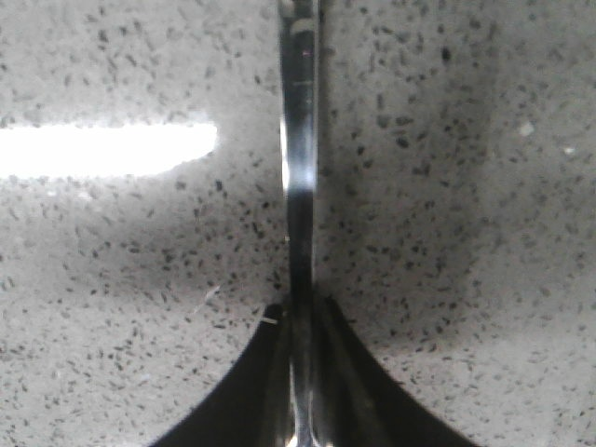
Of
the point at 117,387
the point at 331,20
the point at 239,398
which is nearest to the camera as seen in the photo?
the point at 239,398

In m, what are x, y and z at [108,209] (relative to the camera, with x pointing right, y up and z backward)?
(-0.045, 0.001, -0.112)

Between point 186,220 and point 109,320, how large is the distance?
0.120 ft

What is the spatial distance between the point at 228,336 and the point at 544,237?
8.8 cm

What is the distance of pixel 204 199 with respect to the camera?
11.2 cm

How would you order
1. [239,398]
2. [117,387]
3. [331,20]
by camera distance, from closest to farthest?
[239,398] → [331,20] → [117,387]

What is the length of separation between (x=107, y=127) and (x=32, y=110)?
0.02m

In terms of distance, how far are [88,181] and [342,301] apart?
7.1cm

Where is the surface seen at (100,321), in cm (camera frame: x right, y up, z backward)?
(-5.2, -2.9, -12.4)

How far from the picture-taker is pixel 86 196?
110 mm

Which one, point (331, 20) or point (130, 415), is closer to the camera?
point (331, 20)

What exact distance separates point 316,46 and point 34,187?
0.239ft

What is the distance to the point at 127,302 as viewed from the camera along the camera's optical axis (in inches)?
4.79

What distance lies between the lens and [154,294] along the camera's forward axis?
12.1 centimetres

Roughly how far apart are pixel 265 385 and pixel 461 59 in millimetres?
80

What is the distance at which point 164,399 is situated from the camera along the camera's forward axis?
0.14m

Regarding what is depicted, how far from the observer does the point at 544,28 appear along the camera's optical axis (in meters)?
0.10

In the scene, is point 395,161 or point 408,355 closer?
point 395,161

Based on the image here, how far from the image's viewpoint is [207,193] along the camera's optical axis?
0.366 feet

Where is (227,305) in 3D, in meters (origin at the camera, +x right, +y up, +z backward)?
(-0.018, -0.025, -0.124)

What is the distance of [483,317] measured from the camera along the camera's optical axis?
12.9cm

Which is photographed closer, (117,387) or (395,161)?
(395,161)

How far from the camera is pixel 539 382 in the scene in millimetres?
139
